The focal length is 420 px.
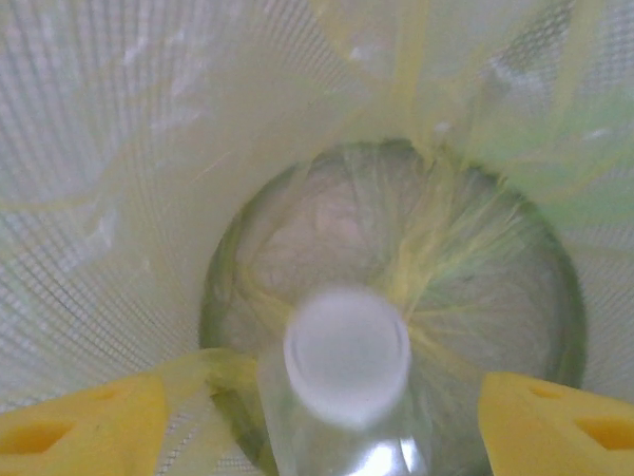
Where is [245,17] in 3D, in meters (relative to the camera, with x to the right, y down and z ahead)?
(-0.018, -0.055, 0.103)

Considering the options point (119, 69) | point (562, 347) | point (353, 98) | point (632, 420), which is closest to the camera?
point (632, 420)

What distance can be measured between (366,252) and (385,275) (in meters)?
0.02

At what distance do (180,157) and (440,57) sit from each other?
92 mm

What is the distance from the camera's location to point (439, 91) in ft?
0.52

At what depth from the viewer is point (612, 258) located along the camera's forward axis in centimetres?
18.6

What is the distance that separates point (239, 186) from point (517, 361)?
0.18 metres

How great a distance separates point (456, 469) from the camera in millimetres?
239

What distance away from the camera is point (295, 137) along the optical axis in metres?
0.20

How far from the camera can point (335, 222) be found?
24.6 cm

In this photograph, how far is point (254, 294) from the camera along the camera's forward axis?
9.80 inches

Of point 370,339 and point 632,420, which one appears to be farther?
point 370,339

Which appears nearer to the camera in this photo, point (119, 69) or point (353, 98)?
point (119, 69)

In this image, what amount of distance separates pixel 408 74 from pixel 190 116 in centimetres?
7.7

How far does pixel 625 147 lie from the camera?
0.14m

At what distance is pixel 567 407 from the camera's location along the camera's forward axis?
71 mm

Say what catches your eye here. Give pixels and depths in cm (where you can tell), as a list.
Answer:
- bottle [347,353]
- bin [114,141]: 11.3 cm

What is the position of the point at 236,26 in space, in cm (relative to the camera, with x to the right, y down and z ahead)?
(-2.0, -5.4, 10.5)
